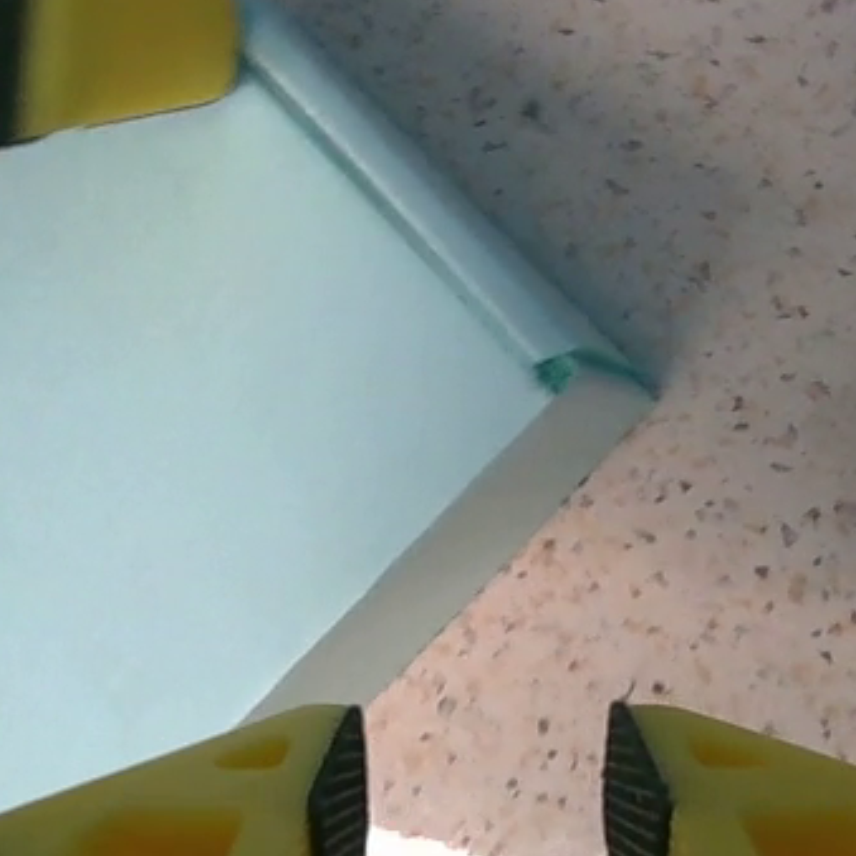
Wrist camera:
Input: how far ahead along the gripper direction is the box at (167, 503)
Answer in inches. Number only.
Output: 2.2
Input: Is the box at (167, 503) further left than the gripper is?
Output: Yep.
